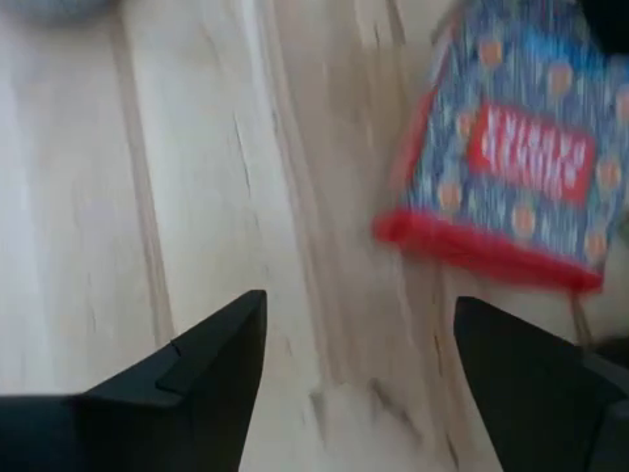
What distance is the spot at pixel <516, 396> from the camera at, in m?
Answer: Approximately 0.077 meters.
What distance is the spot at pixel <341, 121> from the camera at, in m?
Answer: Approximately 0.165 meters.
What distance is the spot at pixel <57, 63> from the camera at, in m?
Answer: Approximately 0.162 meters.
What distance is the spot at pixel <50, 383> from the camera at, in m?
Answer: Approximately 0.154 meters.
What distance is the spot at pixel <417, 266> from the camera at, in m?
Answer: Approximately 0.163 meters.
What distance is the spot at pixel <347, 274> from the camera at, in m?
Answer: Approximately 0.162 meters.
